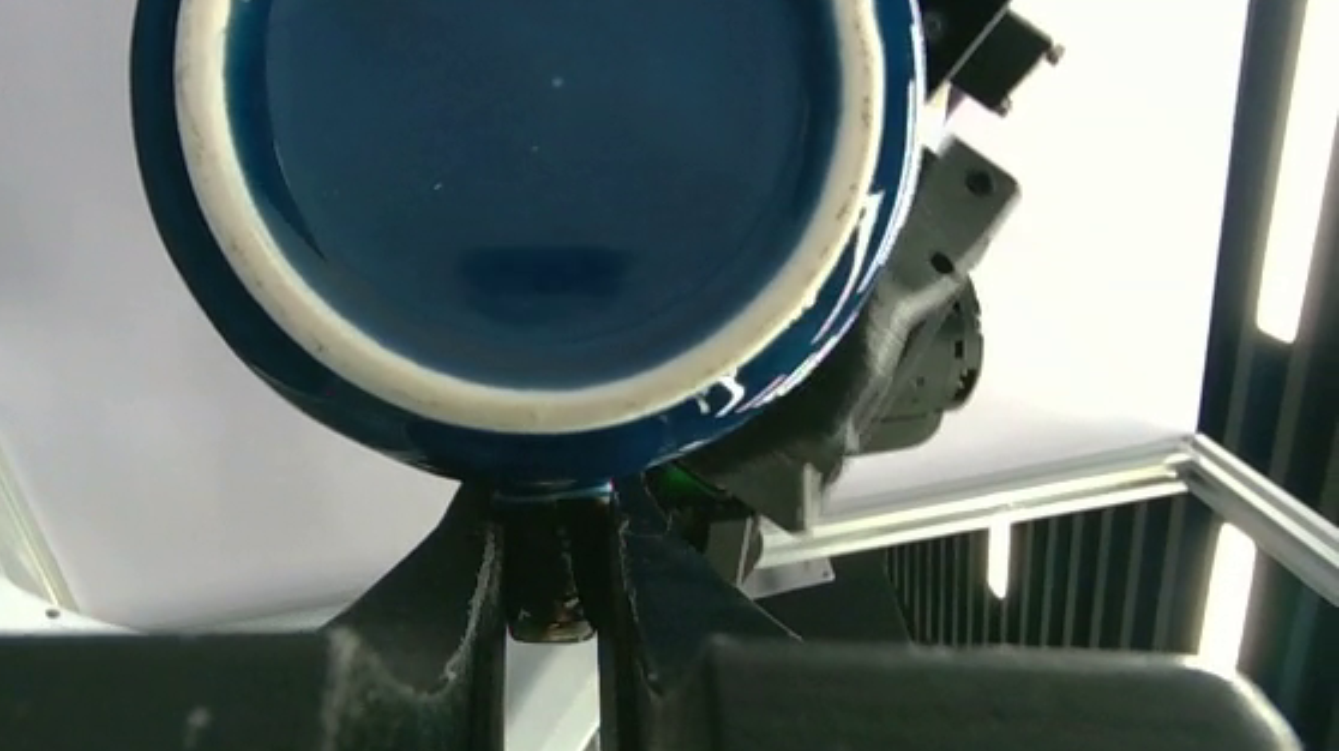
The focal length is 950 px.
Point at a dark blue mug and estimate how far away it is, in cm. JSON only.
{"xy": [531, 75], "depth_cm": 11.0}
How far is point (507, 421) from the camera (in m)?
0.101
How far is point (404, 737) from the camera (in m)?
0.045
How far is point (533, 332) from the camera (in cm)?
10.6
